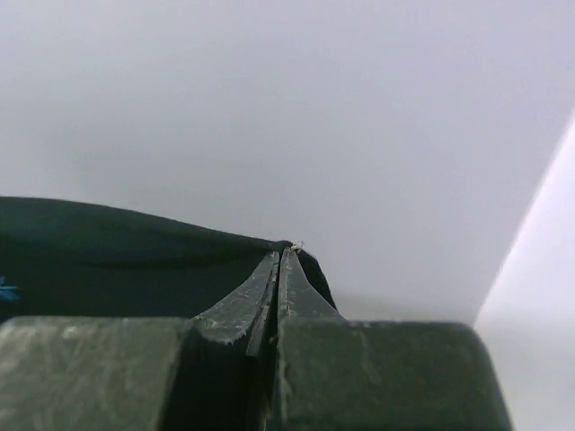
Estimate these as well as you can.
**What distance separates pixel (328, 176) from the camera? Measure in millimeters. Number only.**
486

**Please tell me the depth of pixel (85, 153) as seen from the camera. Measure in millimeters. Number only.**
574

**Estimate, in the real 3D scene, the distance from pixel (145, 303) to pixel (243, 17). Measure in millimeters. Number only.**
301

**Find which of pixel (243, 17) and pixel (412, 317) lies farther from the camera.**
pixel (412, 317)

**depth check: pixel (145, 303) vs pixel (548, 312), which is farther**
pixel (548, 312)

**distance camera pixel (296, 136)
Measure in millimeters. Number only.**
453

